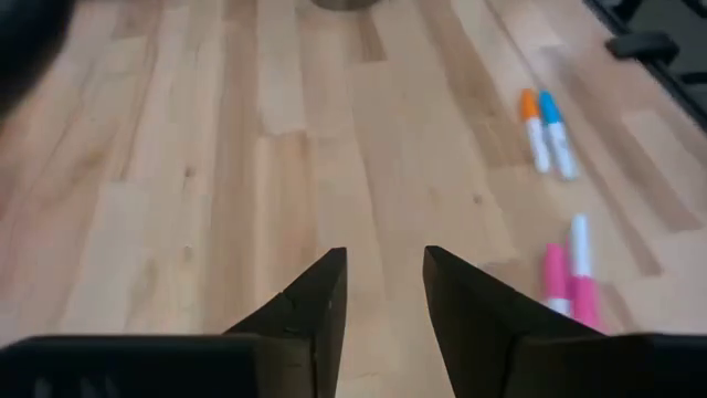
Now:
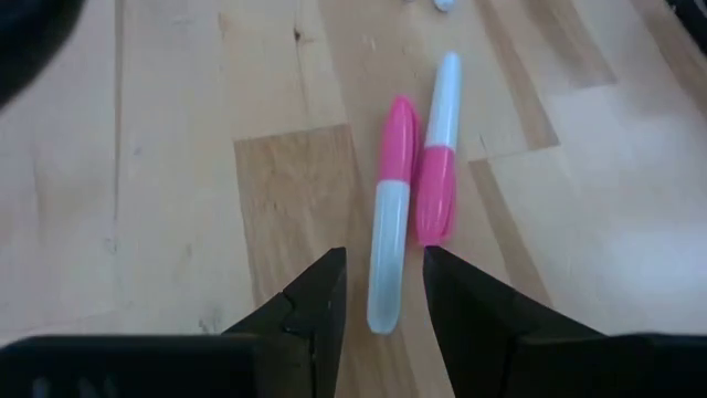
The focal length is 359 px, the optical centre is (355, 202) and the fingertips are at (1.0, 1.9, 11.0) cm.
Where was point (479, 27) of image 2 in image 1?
[595, 193]
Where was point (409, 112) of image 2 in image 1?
[559, 252]
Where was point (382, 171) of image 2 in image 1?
[551, 292]
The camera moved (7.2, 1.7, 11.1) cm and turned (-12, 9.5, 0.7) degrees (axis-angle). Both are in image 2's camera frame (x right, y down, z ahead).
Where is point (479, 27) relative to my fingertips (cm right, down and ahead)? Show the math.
Same point in image 1: (595, 193)
Lens distortion: small
With the camera's turn undone = (595, 193) rotated by (12, -9.5, -0.7) degrees = (521, 118)
Shift in y = 118 - 27 = 91 px
Pixels from centre = 118 - 202 = -84 px
Depth = (focal length * move down - pixels from centre * move ahead) / shift = (359 * 1.7 - (-84) * 11.1) / 91 = (610.3 - (-932.4)) / 91 = 1542.7 / 91 = 17.0 cm
Right of the camera = (x - centre x) * depth / focal length = (479 - 355) * 17.0 / 359 = 5.9 cm
Down from the camera = (y - centre y) * depth / focal length = (27 - 202) * 17.0 / 359 = -8.3 cm
Offset = (right, down, depth) - fingertips = (5.9, -8.3, 17.0) - (1.0, 1.9, 11.0) = (4.9, -10.2, 6.0) cm
Would the fingertips close on that exact spot? no
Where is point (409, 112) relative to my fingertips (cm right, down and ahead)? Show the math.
Same point in image 1: (559, 252)
Lens distortion: small
With the camera's turn undone = (559, 252) rotated by (12, -9.5, -0.7) degrees = (485, 173)
Shift in x = 485 - 409 = 76 px
Pixels from centre = 485 - 355 = 130 px
Depth = (focal length * move right - pixels from centre * move ahead) / shift = (359 * 7.2 - 130 * 11.1) / 76 = (2584.8 - 1443) / 76 = 1141.8 / 76 = 15.0 cm
Right of the camera = (x - centre x) * depth / focal length = (409 - 355) * 15.0 / 359 = 2.3 cm
Down from the camera = (y - centre y) * depth / focal length = (112 - 202) * 15.0 / 359 = -3.8 cm
Offset = (right, down, depth) - fingertips = (2.3, -3.8, 15.0) - (1.0, 1.9, 11.0) = (1.3, -5.7, 4.0) cm
Would the fingertips close on that exact spot? no
